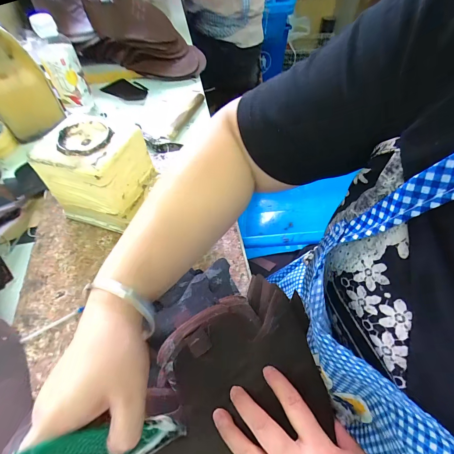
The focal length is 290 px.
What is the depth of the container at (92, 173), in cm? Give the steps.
Opposite edges: (59, 123), (130, 221)
Physical size ≈ 17.3 cm
Size in the image = √((130 − 59)² + (221 − 123)²) = 121 px
Distance = focal length × physical size / size in the image = 290 × 17.3 / 121 = 41.5 cm
